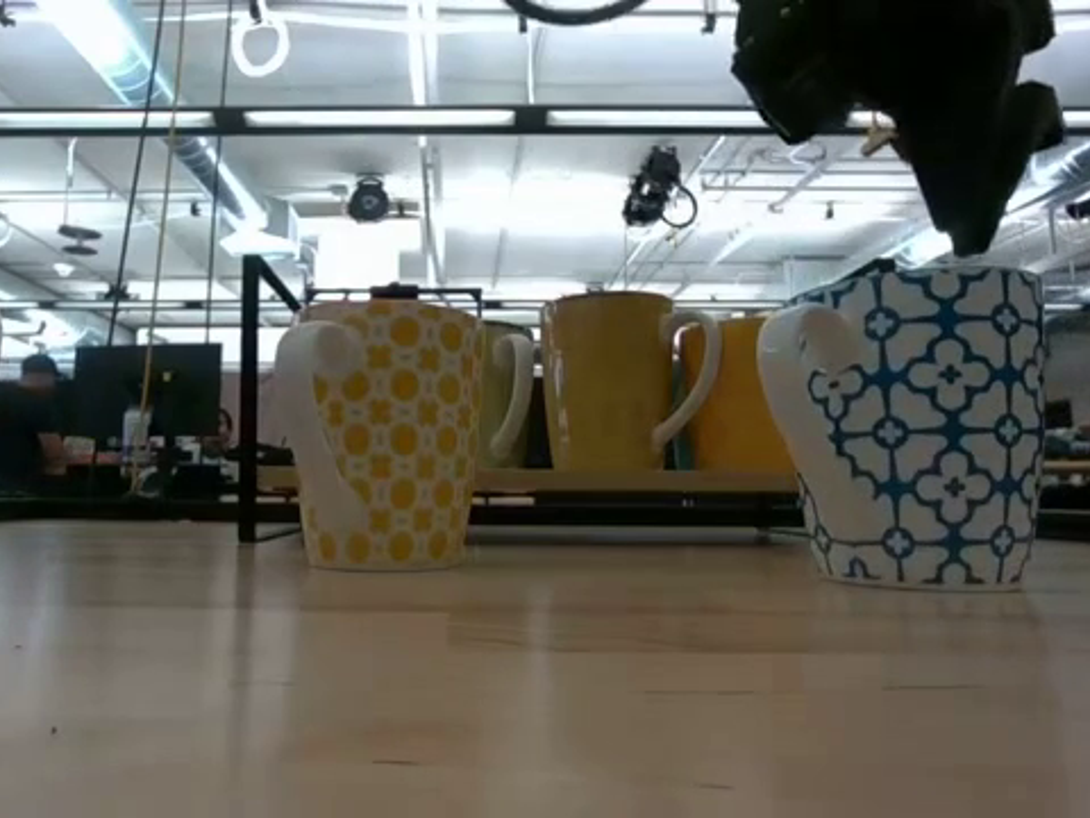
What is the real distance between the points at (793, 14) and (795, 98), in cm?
4.2
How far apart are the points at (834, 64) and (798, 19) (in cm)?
3.3
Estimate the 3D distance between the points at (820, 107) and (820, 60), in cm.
3.3
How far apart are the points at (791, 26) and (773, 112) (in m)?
0.044
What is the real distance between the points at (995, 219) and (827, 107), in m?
0.101
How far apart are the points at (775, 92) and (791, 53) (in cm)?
1.7
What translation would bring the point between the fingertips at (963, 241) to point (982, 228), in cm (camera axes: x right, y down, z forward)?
1.3, -0.7, 0.8
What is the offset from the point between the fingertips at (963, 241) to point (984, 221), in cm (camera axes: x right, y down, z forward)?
1.4, -1.0, 0.8
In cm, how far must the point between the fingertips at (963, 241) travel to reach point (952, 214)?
1.9
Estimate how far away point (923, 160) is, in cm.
29.5
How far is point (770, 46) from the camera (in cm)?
33.6
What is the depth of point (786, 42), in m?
0.335
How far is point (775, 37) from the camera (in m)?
0.333
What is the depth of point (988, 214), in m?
0.309
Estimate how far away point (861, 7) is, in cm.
32.1
